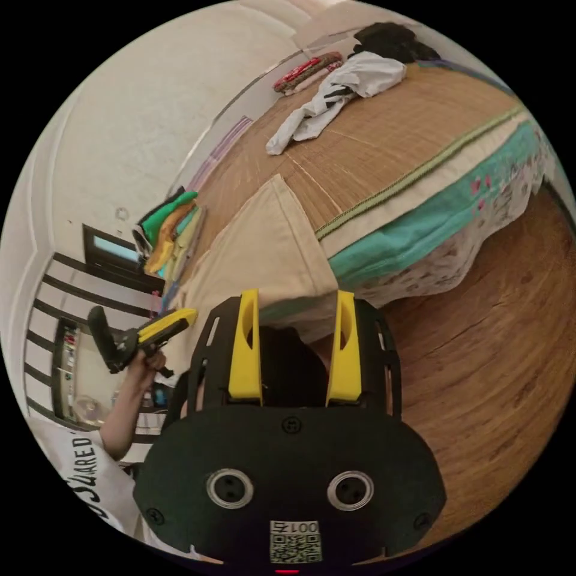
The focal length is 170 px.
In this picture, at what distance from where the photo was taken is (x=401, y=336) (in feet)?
2.014

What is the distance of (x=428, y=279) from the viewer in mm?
270

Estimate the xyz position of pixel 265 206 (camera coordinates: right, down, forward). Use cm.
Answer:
(-4.8, -17.7, 31.4)

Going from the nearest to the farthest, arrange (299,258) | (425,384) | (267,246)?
(299,258), (267,246), (425,384)

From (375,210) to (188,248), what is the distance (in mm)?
795

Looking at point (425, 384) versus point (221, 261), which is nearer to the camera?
point (221, 261)

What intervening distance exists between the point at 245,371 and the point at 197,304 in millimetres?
411

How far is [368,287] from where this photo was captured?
253 mm

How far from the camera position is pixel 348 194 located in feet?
0.644

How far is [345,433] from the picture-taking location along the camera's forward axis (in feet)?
0.133

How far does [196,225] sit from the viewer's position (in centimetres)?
75.7

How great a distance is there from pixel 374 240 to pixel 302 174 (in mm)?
226

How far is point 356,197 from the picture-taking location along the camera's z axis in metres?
0.186

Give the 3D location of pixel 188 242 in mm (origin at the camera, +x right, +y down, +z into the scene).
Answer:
(-474, -241, 682)

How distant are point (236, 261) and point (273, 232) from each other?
0.102 m

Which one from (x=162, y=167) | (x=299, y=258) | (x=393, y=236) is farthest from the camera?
(x=162, y=167)

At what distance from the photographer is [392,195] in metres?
0.154

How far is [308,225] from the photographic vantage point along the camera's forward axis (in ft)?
0.716

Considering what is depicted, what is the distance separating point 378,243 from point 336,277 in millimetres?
63

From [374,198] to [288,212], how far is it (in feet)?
0.455

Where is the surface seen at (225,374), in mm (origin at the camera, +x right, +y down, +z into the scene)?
(-28, 35, 65)

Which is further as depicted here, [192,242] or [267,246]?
[192,242]

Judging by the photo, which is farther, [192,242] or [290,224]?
[192,242]
